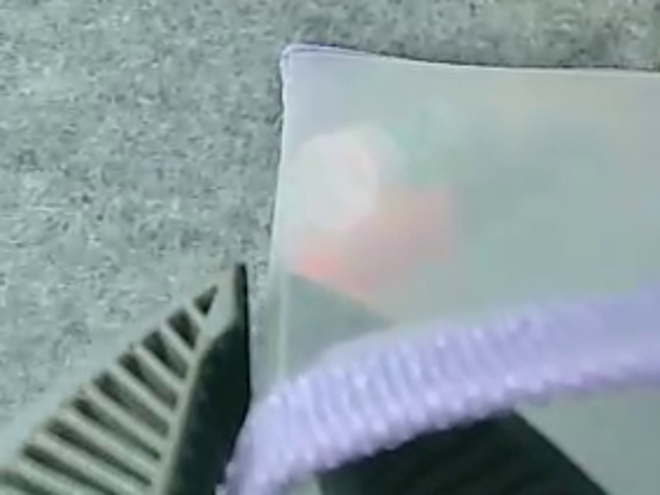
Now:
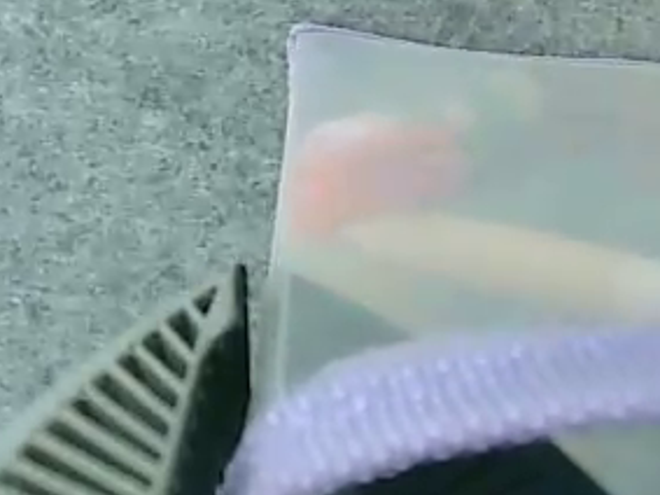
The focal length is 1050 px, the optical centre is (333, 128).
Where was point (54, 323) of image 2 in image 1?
out of view
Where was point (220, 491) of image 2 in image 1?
on the gripper
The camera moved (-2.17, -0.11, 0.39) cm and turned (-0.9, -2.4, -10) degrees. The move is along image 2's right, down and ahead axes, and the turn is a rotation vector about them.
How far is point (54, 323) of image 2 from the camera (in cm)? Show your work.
Match in image 1: out of view, so can't triangulate
Depth ≈ 27.5 cm
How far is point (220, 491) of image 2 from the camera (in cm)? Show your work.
Match in image 1: it moves with the camera, so can't triangulate
Depth ≈ 10.4 cm
